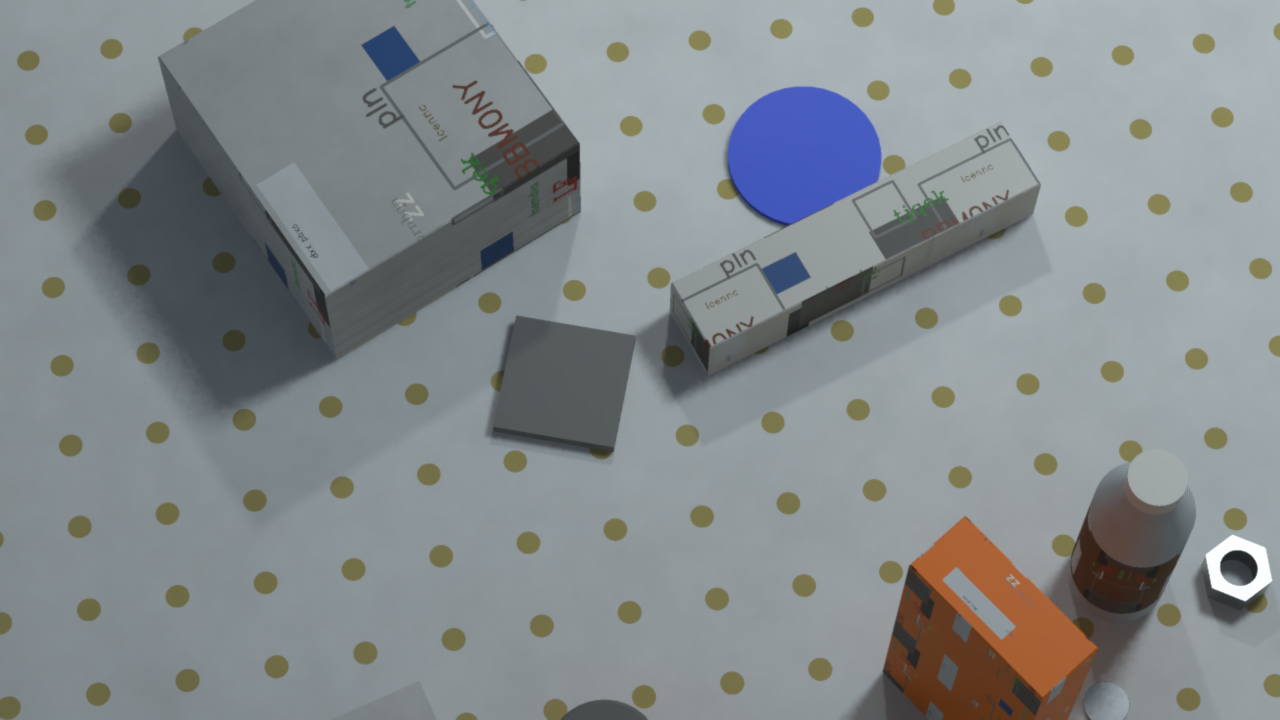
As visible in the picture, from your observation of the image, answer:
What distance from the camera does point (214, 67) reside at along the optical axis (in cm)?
188.4

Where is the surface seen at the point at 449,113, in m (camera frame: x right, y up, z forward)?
(-0.102, 0.132, 1.875)

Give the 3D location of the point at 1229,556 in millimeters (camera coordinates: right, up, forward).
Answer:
(316, -105, 1872)

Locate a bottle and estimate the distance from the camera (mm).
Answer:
(1132,537), 1758 mm

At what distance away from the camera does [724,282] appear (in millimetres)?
1892

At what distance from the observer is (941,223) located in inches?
75.08

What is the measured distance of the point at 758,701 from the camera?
1846 mm

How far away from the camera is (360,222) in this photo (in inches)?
72.84

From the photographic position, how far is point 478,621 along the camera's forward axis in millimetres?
1861

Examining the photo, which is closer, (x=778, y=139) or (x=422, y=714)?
(x=422, y=714)

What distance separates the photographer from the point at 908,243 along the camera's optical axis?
1902 mm

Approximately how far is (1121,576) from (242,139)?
51.9 cm

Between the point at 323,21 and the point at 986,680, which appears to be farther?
the point at 323,21

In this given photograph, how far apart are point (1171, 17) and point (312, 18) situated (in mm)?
494

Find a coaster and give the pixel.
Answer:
[802,152]

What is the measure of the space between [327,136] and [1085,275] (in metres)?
0.427

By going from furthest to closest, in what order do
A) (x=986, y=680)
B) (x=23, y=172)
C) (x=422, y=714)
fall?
(x=23, y=172) → (x=422, y=714) → (x=986, y=680)

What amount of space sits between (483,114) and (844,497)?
28.4 centimetres

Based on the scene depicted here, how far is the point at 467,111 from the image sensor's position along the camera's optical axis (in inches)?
73.84
